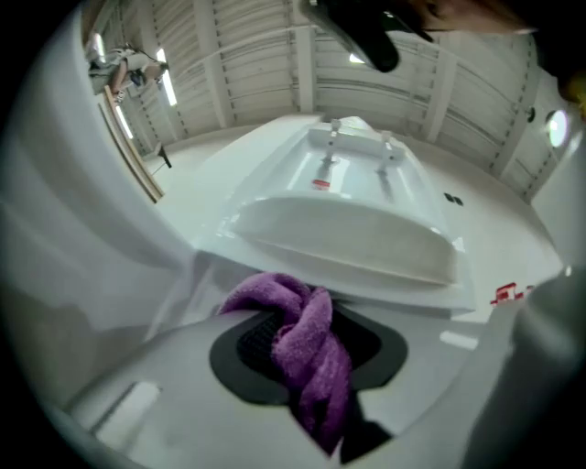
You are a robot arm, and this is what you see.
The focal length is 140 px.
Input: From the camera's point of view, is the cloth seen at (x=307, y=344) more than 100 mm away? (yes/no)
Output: no
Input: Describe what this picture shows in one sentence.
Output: A fisheye view shows a twisted purple cloth resting over a dark-edged part in front of a glossy white fixture, with a pale beamed ceiling above.
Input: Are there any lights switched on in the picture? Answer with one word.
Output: Yes
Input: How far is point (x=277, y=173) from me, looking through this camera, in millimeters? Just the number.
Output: 181
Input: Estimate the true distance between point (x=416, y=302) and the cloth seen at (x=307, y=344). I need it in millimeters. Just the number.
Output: 82
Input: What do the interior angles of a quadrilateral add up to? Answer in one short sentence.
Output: They add up to 360 degrees.
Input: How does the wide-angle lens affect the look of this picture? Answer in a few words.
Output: Fisheye distortion with dark corners
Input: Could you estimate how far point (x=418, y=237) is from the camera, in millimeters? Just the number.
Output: 77
